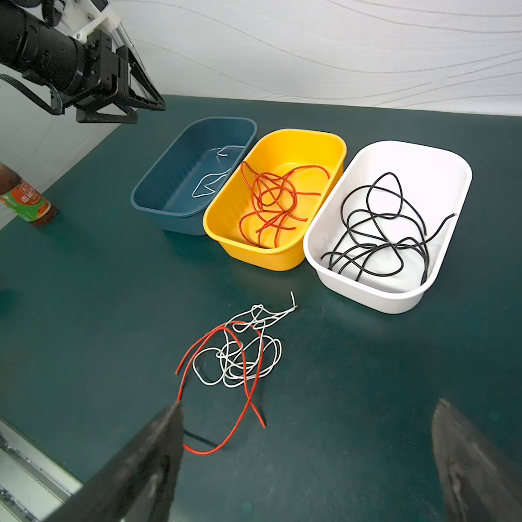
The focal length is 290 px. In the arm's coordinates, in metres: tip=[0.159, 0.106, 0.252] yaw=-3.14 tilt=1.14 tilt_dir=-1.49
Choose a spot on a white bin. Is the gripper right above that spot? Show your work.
White bin: at (433, 172)
Going straight down, the gripper lands at: (342, 476)
Gap right in the picture ≈ 0.170 m
Gap up in the picture ≈ 0.356 m
Picture right, in the arm's axes = (cos(yaw), sin(yaw)) = (cos(-3.14), sin(-3.14)) = (-1.000, -0.002)
Picture up, in the arm's axes = (-sin(yaw), cos(yaw)) = (0.002, -1.000)
Move = gap right × picture right + gap up × picture up = 0.170 × (-1.000, -0.002) + 0.356 × (0.002, -1.000) = (-0.169, -0.356) m
Goal = tip + move = (0.159, 0.106) + (-0.169, -0.356) = (-0.010, -0.250) m
Distance to move = √((-0.169)² + (-0.356)²) = 0.394 m
Lined up (within 0.02 m)? 0.394 ≥ 0.02, so no
